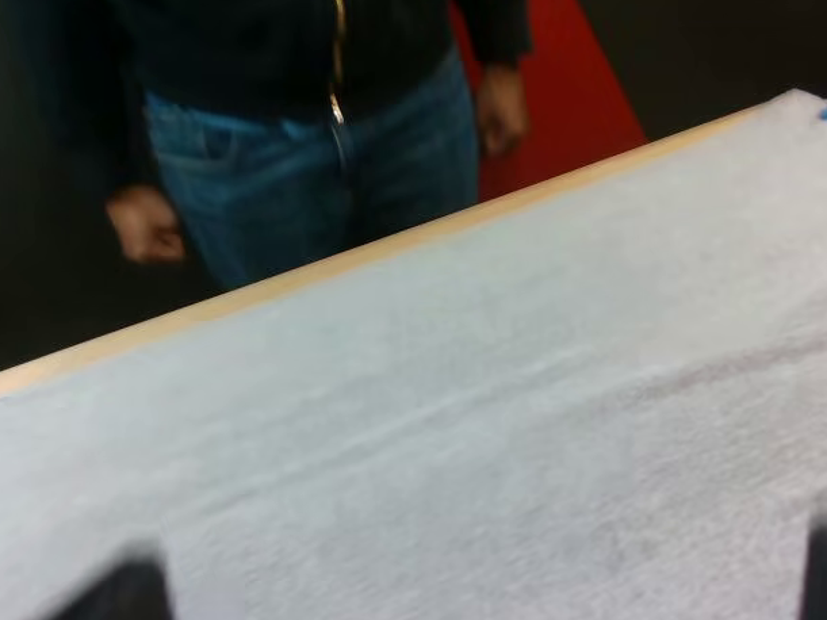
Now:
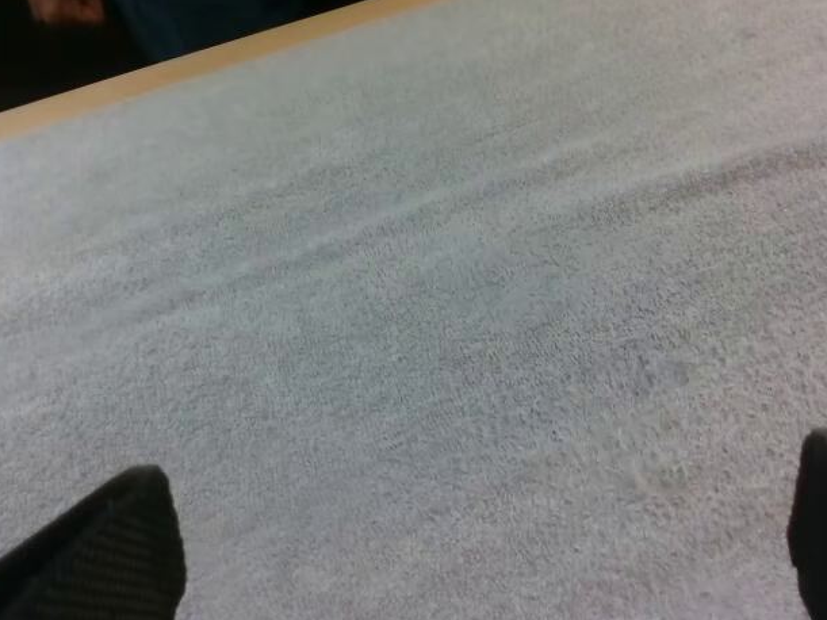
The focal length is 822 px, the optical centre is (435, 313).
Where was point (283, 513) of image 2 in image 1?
out of view
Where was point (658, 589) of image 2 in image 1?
out of view
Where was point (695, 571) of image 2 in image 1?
out of view
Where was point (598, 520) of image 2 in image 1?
out of view
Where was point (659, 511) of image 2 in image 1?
out of view
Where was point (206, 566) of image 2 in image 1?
out of view
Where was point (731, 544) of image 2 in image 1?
out of view
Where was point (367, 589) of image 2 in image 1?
out of view
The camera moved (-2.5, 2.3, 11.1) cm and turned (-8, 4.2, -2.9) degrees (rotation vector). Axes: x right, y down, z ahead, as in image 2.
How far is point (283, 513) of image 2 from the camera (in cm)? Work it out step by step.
Match in image 1: out of view, so can't triangulate
Depth ≈ 28.6 cm
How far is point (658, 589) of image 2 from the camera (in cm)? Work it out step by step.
Match in image 1: out of view, so can't triangulate
Depth ≈ 24.3 cm
